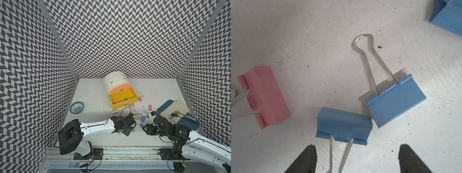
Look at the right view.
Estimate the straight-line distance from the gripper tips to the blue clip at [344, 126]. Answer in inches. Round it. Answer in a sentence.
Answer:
From the end effector fingertips to the blue clip at [344, 126] it is 1 in.
